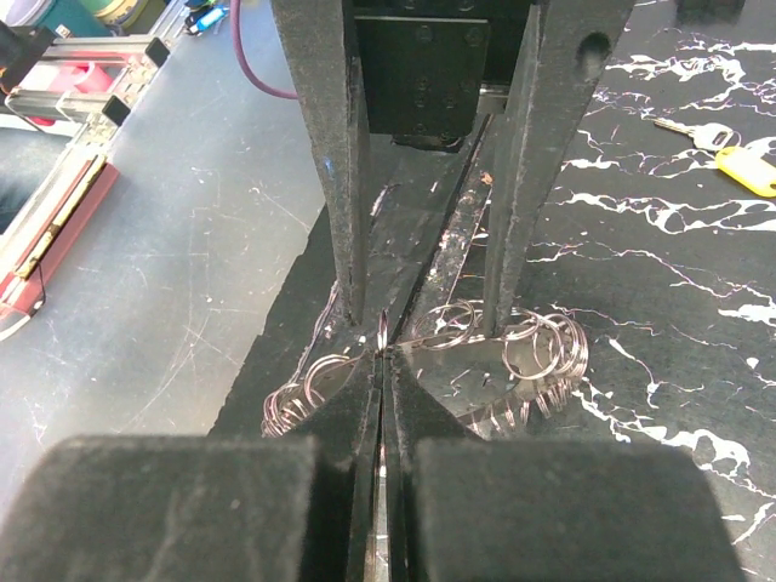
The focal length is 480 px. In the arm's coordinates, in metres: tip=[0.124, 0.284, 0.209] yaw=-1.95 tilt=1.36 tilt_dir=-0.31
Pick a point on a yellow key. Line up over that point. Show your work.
Yellow key: at (747, 169)
Going straight down, the gripper lands at: (478, 456)
Gap right in the picture ≈ 0.205 m
Gap up in the picture ≈ 0.181 m
Picture right, in the arm's axes = (cos(yaw), sin(yaw)) = (cos(-1.95), sin(-1.95)) = (-0.370, -0.929)
Picture up, in the arm's axes = (-sin(yaw), cos(yaw)) = (0.929, -0.370)
Move = gap right * picture right + gap up * picture up = 0.205 * (-0.370, -0.929) + 0.181 * (0.929, -0.370) = (0.092, -0.257) m
Target = tip + move = (0.124, 0.284) + (0.092, -0.257) = (0.216, 0.027) m
Length of the move = sqrt(0.092^2 + (-0.257)^2) = 0.273 m
Already lined up (within 0.02 m)? 0.273 >= 0.02, so no
